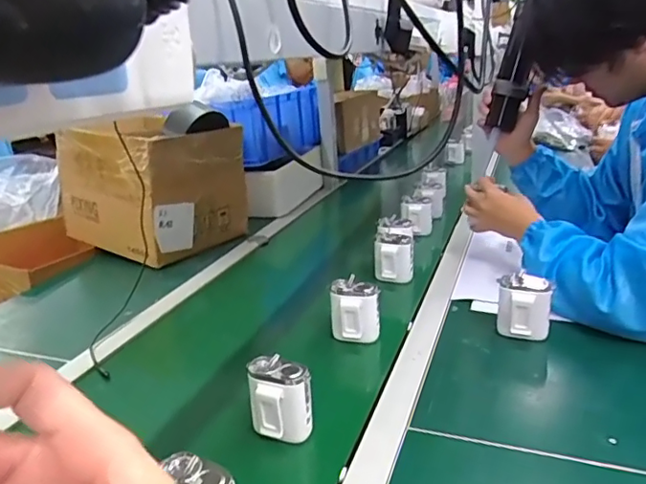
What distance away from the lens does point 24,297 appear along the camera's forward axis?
3.445 feet

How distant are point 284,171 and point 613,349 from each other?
0.891 metres

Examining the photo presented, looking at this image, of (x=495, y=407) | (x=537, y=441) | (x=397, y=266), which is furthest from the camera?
(x=397, y=266)

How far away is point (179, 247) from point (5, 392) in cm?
96.3

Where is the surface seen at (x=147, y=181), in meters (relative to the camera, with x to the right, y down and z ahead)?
(-0.341, -0.118, 1.063)

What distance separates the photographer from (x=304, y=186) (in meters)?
1.535

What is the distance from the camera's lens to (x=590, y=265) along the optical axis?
0.789 m

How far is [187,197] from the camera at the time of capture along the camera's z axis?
3.770 ft

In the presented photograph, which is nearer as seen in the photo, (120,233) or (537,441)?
(537,441)

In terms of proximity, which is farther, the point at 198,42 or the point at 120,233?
the point at 120,233

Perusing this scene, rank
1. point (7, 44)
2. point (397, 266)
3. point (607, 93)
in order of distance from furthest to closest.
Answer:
point (397, 266) > point (607, 93) > point (7, 44)

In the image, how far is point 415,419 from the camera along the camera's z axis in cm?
62.0

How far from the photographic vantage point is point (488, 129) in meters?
1.054

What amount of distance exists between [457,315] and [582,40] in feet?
1.393

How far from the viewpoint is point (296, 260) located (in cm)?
147.5

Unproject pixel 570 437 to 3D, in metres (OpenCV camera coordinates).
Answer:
(0.259, 0.205, 0.586)

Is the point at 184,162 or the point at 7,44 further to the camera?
the point at 184,162

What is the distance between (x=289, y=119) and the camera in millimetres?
1570

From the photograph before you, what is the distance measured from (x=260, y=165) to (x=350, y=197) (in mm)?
444

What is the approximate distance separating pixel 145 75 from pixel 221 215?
41.62 inches

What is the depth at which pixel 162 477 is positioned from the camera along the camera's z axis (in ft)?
0.702

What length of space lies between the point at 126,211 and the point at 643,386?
37.65 inches

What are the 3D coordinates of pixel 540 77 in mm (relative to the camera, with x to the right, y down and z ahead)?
(374, -283, 963)
